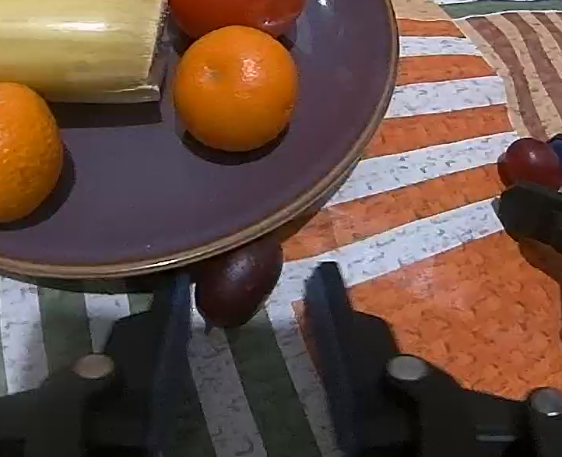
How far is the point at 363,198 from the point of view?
14.5 centimetres

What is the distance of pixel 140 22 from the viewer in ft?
0.37

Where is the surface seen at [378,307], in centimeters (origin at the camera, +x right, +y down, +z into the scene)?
(2.8, 2.3, 13.3)

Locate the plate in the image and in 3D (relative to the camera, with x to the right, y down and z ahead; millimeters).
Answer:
(354, 28), at (26, -68, 154)

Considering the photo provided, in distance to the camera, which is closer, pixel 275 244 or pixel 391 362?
pixel 391 362

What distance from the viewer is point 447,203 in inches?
5.91

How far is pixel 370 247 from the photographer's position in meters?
0.14

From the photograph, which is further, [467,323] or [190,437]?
[467,323]

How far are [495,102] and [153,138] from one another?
134 millimetres

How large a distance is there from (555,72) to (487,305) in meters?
0.13

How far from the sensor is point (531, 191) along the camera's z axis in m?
0.14

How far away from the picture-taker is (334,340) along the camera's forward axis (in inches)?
3.60

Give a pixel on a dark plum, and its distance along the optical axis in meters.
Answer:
[239,281], 0.114 meters

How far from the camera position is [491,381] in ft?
0.40

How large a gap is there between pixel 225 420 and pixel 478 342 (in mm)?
74

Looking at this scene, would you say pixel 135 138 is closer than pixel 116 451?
No

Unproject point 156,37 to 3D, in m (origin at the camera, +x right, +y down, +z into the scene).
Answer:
(-0.032, -0.049, 0.114)

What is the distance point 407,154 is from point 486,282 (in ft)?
0.16

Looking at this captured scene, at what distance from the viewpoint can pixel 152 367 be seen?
84 millimetres
